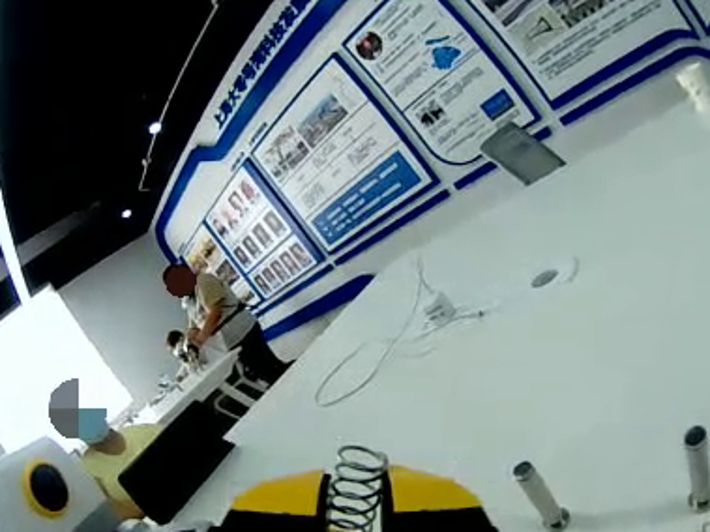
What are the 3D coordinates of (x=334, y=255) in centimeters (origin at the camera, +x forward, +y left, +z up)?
(318.8, 16.7, 8.4)

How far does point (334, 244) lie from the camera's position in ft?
10.242

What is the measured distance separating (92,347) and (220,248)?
201.7 cm

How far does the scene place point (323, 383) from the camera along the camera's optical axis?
70.6 centimetres

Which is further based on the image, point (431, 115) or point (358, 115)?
point (358, 115)

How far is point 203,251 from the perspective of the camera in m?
4.196

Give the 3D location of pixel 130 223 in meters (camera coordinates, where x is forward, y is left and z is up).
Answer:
(4.623, 2.990, 0.592)

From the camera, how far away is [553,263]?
492mm

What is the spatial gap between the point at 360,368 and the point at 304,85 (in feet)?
7.742

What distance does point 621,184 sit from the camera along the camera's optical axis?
54.3cm

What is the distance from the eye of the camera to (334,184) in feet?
9.256

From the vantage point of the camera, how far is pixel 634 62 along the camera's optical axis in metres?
1.408

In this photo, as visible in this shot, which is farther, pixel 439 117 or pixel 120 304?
pixel 120 304

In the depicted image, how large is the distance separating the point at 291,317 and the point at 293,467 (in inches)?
139.58

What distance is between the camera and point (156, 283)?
15.126 feet

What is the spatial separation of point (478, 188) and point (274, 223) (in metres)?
1.809

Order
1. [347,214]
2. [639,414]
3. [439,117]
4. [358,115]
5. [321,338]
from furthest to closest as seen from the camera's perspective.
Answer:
[347,214] > [358,115] > [439,117] > [321,338] > [639,414]

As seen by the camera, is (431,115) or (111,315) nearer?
(431,115)

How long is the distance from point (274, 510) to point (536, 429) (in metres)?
0.253

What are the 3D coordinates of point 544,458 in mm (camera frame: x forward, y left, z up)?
(229, -133, -133)

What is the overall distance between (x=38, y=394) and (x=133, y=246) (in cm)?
228.3

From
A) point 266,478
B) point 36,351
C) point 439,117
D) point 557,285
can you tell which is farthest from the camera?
point 36,351

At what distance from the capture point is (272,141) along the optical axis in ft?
9.516
